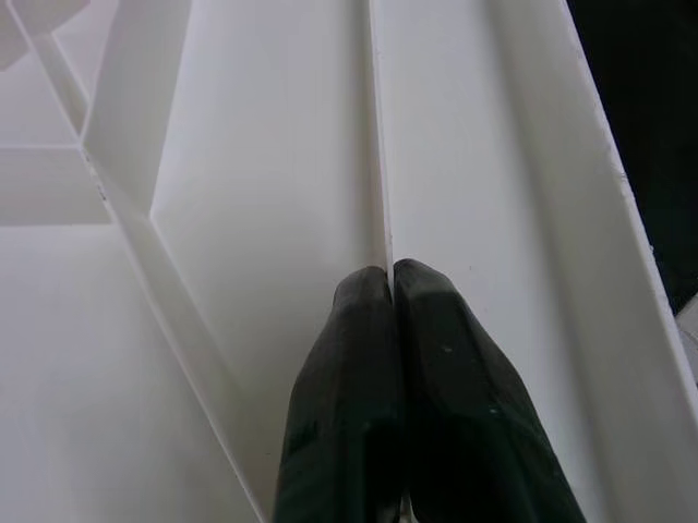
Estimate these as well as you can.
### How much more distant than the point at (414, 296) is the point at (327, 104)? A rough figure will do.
0.08 metres

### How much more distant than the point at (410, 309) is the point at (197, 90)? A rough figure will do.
0.07 metres

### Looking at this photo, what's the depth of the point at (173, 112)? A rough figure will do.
0.13 metres

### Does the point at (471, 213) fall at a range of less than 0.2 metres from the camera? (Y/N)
Y

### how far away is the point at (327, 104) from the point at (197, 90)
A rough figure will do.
0.04 metres

